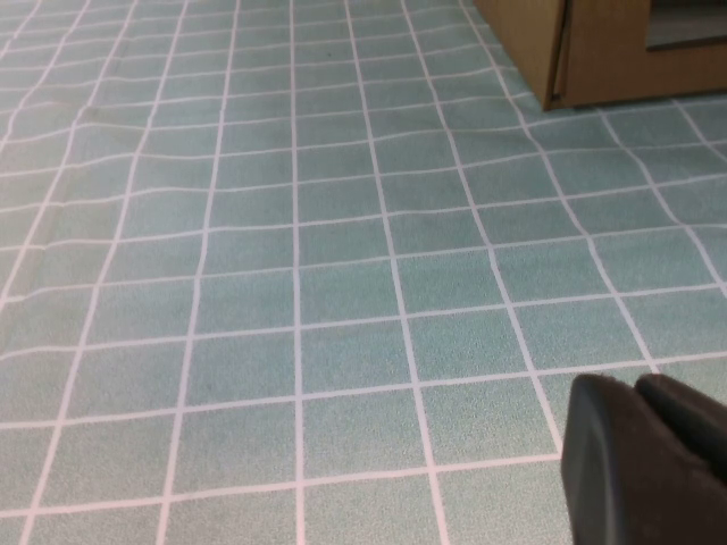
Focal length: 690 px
> Am I right that the surface at (684, 495) is closer to the camera than the surface at (189, 416), or not? (yes/no)
yes
> please estimate depth for the surface at (329, 363)
Use millimeters.
291 millimeters
> distance from the surface at (395, 292) to the surface at (684, 495), in millimeters?
248 millimeters
> Give the depth of the surface at (132, 377) relative to the camera. Use millimeters.
293 millimeters
> What distance is the surface at (395, 292) from the camera at, in millimeters?
320 millimeters
